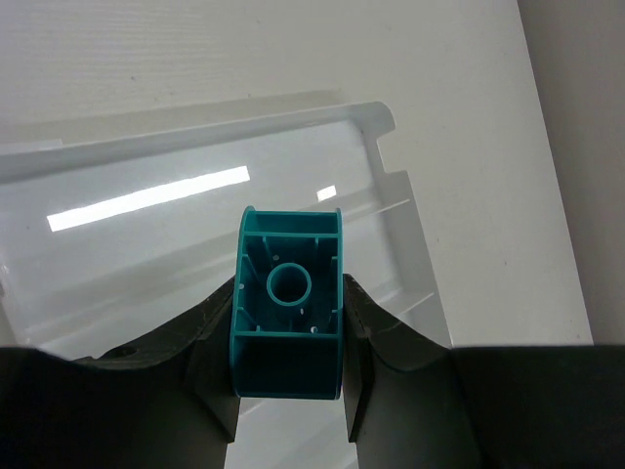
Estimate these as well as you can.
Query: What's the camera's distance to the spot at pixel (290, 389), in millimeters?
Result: 118 mm
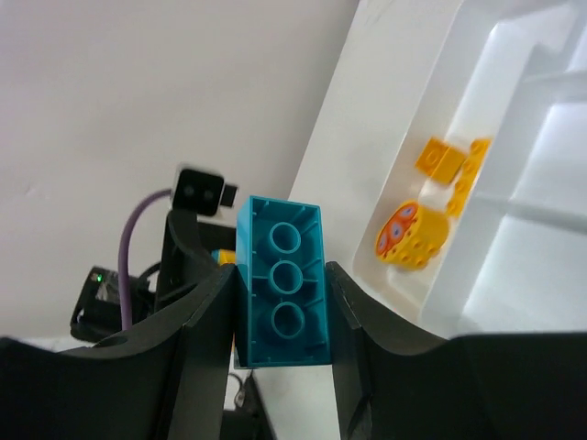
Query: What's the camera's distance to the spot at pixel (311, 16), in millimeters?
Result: 721 mm
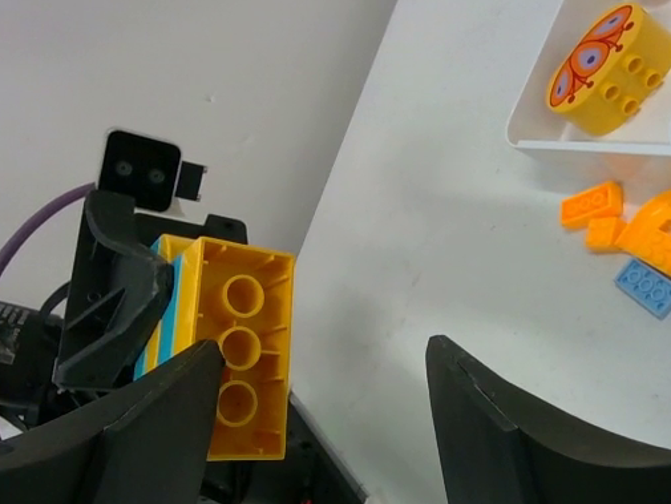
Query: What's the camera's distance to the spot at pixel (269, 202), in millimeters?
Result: 731 mm
